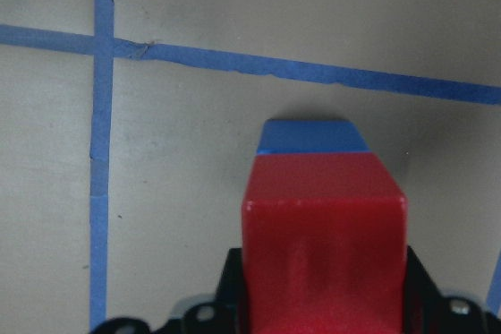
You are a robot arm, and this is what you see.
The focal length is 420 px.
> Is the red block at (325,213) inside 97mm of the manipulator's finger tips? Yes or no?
Yes.
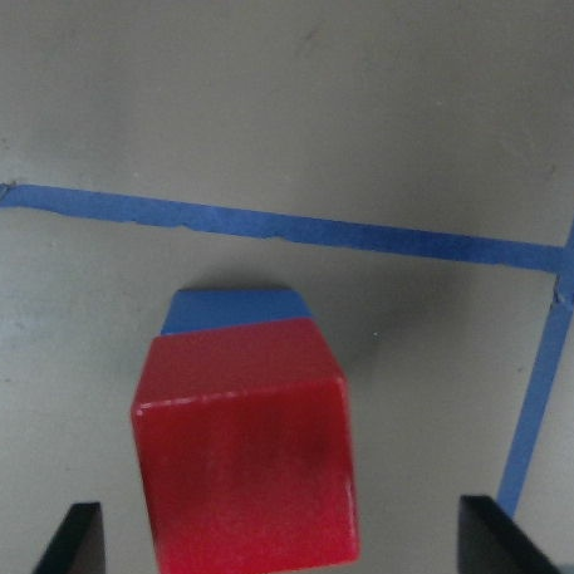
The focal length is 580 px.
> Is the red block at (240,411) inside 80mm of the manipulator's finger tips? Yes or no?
Yes.
